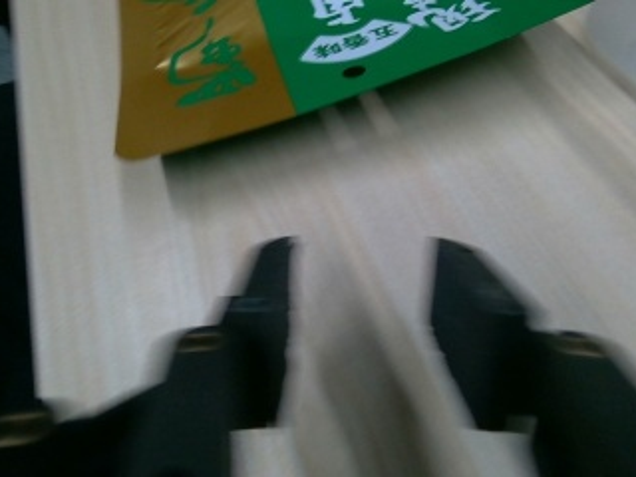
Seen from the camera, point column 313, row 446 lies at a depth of 11.4 centimetres.
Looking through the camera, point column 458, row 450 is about 11.0 centimetres away.
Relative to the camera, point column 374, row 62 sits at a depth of 14.6 centimetres.
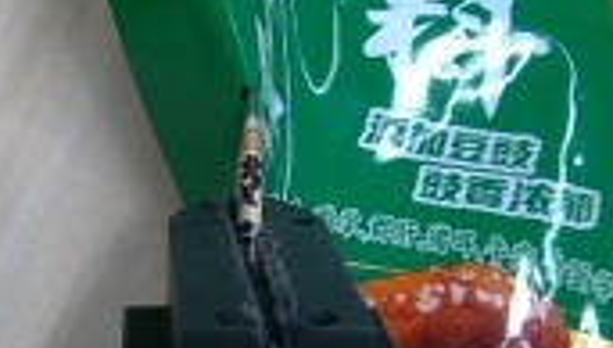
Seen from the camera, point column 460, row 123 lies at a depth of 12.1 centimetres.
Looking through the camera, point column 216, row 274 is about 8.6 centimetres away.
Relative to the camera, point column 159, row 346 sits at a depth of 8.4 centimetres.
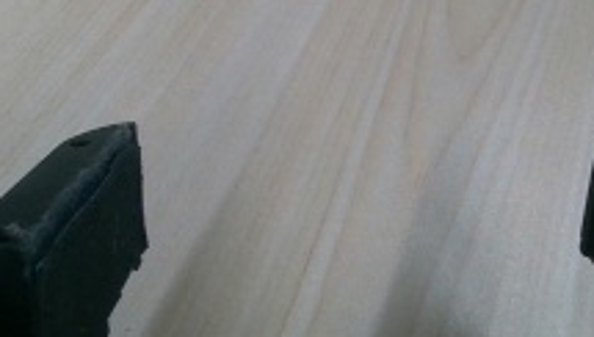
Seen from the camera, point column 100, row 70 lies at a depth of 14.2 centimetres.
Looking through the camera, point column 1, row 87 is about 13.7 centimetres away.
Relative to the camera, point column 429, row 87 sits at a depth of 15.2 centimetres.
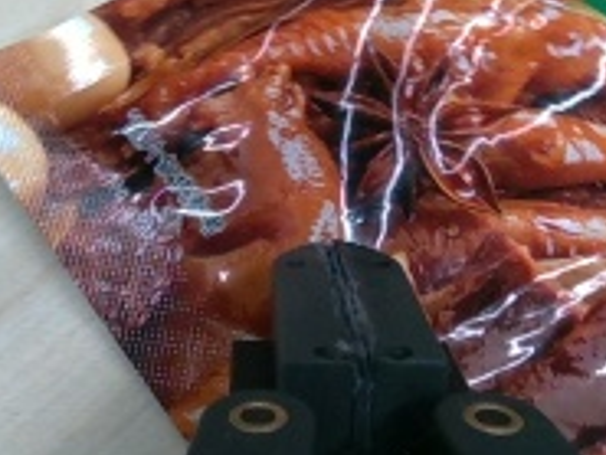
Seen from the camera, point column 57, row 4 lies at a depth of 13.8 centimetres.
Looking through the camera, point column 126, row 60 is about 11.2 centimetres away.
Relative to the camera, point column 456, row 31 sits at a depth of 11.5 centimetres.
